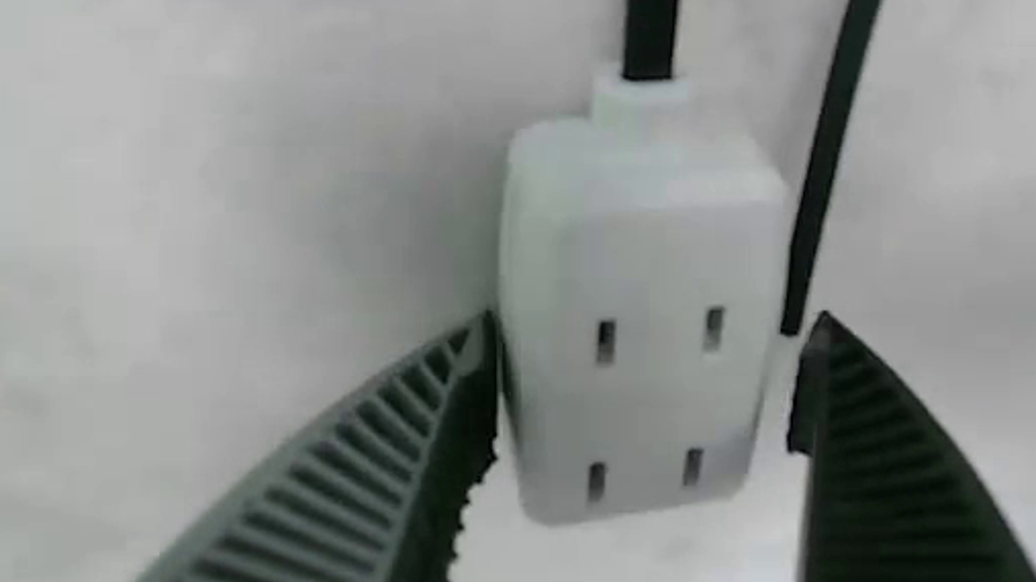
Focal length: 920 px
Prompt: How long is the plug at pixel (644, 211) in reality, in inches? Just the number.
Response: 2.3

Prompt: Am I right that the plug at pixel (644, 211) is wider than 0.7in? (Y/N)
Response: Y

